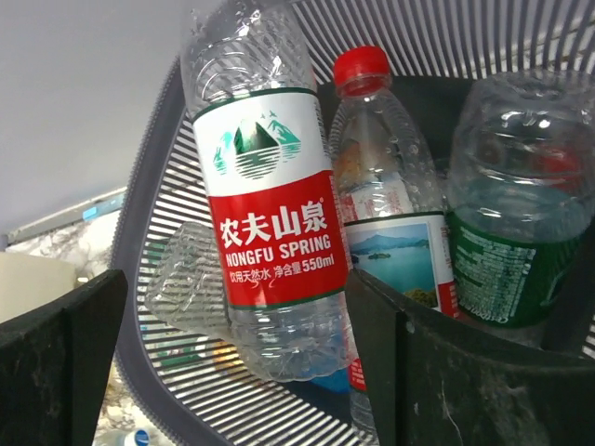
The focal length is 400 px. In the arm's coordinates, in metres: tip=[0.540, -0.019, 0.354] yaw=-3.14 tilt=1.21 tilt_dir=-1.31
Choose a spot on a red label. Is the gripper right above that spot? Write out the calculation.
Red label: pixel (283, 255)
Where the gripper would land: (277, 283)
Gap right in the image ≈ 0.004 m
Gap up in the image ≈ 0.012 m
Image right, in the arm's axes = (cos(yaw), sin(yaw)) = (cos(-3.14), sin(-3.14)) = (-1.000, -0.002)
Image up, in the arm's axes = (-sin(yaw), cos(yaw)) = (0.002, -1.000)
Move = gap right × image right + gap up × image up = 0.004 × (-1.000, -0.002) + 0.012 × (0.002, -1.000) = (-0.004, -0.012) m
Goal = tip + move = (0.540, -0.019) + (-0.004, -0.012) = (0.536, -0.031) m
Length of the move = √((-0.004)² + (-0.012)²) = 0.013 m
Lined up (within 0.02 m)? 0.013 < 0.02, so yes
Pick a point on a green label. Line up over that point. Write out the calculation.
Green label: pixel (510, 271)
Where the gripper would land: (277, 283)
Gap right in the image ≈ 0.086 m
Gap up in the image ≈ 0.006 m
Image right, in the arm's axes = (cos(yaw), sin(yaw)) = (cos(-3.14), sin(-3.14)) = (-1.000, -0.002)
Image up, in the arm's axes = (-sin(yaw), cos(yaw)) = (0.002, -1.000)
Move = gap right × image right + gap up × image up = 0.086 × (-1.000, -0.002) + 0.006 × (0.002, -1.000) = (-0.086, -0.006) m
Goal = tip + move = (0.540, -0.019) + (-0.086, -0.006) = (0.454, -0.025) m
Length of the move = √((-0.086)² + (-0.006)²) = 0.086 m
Lined up to begin with (within 0.02 m)? 0.086 ≥ 0.02, so no
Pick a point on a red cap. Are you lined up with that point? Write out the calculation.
Red cap: pixel (363, 62)
Where the gripper would land: (277, 283)
Gap right in the image ≈ 0.032 m
Gap up in the image ≈ 0.128 m
Image right, in the arm's axes = (cos(yaw), sin(yaw)) = (cos(-3.14), sin(-3.14)) = (-1.000, -0.002)
Image up, in the arm's axes = (-sin(yaw), cos(yaw)) = (0.002, -1.000)
Move = gap right × image right + gap up × image up = 0.032 × (-1.000, -0.002) + 0.128 × (0.002, -1.000) = (-0.032, -0.128) m
Goal = tip + move = (0.540, -0.019) + (-0.032, -0.128) = (0.508, -0.147) m
Length of the move = √((-0.032)² + (-0.128)²) = 0.132 m
Lined up (within 0.02 m)? 0.132 ≥ 0.02, so no
